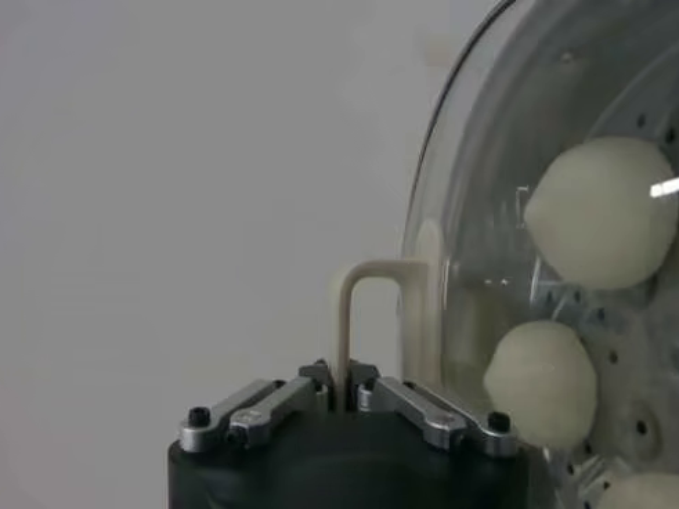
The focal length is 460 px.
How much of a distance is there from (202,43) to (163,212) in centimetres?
22.0

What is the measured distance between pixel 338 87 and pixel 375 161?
0.105 meters

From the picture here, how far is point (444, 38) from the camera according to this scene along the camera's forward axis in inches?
23.32

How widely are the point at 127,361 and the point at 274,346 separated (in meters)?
0.165

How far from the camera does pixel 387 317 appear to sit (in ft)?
1.724

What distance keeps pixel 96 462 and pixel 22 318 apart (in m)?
0.182

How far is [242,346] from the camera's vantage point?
1.666 feet

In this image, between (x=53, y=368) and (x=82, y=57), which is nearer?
(x=53, y=368)

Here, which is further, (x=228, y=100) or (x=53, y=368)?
(x=228, y=100)

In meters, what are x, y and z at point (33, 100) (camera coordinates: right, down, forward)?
(-0.377, -0.190, 0.543)

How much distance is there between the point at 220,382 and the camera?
1.637ft

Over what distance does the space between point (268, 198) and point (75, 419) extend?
0.327m

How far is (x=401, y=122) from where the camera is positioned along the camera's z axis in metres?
0.564

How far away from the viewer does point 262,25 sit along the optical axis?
577 mm

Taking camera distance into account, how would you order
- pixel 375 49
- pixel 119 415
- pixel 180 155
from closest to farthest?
pixel 119 415
pixel 180 155
pixel 375 49

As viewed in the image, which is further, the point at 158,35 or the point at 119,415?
the point at 158,35

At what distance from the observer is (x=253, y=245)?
52.8cm

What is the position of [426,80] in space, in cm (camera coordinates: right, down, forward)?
(10.8, -21.6, 57.7)

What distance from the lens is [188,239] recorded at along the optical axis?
52.4 centimetres

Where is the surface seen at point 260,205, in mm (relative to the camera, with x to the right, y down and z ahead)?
(-93, -58, 536)

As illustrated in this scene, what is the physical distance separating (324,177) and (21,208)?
0.362 m

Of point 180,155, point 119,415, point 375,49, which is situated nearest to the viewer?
point 119,415

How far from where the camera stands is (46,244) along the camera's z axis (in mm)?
515
